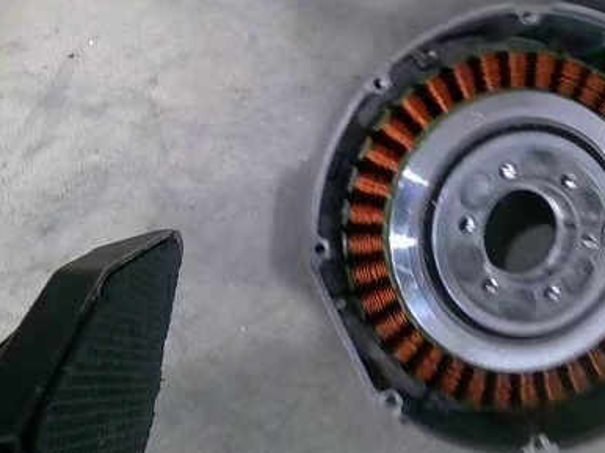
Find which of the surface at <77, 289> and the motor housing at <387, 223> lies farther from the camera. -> The motor housing at <387, 223> is the more distant one.
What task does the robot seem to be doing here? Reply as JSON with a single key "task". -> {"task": "approaching or inspecting a partly open electric motor on a grey surface"}
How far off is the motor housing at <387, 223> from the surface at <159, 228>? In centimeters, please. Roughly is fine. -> Approximately 5 cm.
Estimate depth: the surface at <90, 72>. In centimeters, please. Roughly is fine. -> Close to 14 cm.
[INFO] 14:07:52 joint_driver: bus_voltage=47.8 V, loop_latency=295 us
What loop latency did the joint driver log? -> The logged loop latency was 295 us.
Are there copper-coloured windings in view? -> Yes, a ring of copper-coloured windings is visible.
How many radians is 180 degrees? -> Pi radians, about 3.14
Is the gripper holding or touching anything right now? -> No, the visible finger isn't holding or touching any object.
